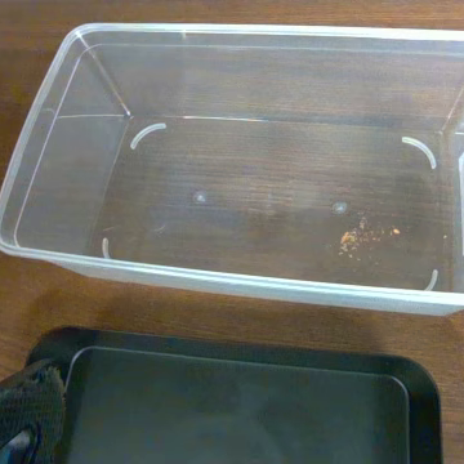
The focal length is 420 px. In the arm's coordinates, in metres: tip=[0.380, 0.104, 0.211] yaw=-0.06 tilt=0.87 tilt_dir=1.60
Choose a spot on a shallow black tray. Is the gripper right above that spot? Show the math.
Shallow black tray: pixel (178, 400)
Where the gripper would land: (303, 402)
Error right in the image ≈ -0.090 m
Error up in the image ≈ 0.002 m
Image right, in the arm's axes = (cos(yaw), sin(yaw)) = (cos(-0.06), sin(-0.06)) = (0.998, -0.060)
Image up, in the arm's axes = (-sin(yaw), cos(yaw)) = (0.060, 0.998)
Move = error right * image right + error up * image up = -0.090 * (0.998, -0.060) + 0.002 * (0.060, 0.998) = (-0.090, 0.007) m
Target = tip + move = (0.380, 0.104) + (-0.090, 0.007) = (0.290, 0.111) m
Length of the move = sqrt((-0.090)^2 + 0.007^2) = 0.090 m
Lined up (within 0.02 m)? 0.090 >= 0.02, so no
